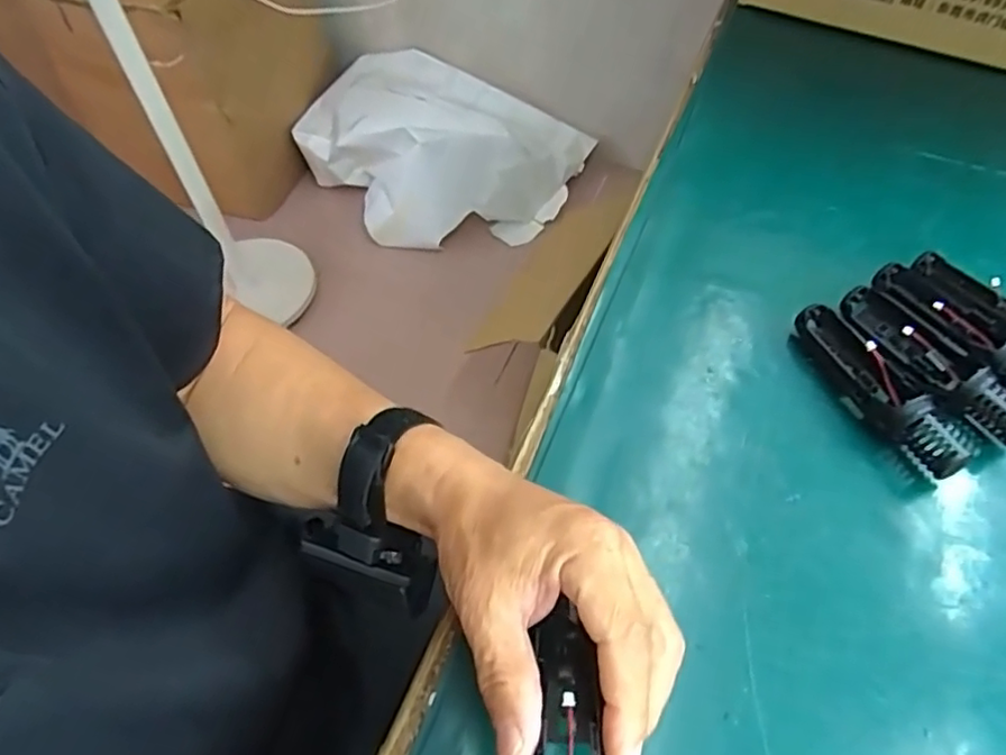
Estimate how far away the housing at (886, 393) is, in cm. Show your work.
Edge pixels: (795, 318), (963, 468)
True size: about 13.1 cm
Size in pixels = sqrt((963 - 795)^2 + (468 - 318)^2) = 225 px
Focal length: about 660 px
Distance = focal length * true size / size in pixels = 660 * 13.1 / 225 = 38.4 cm
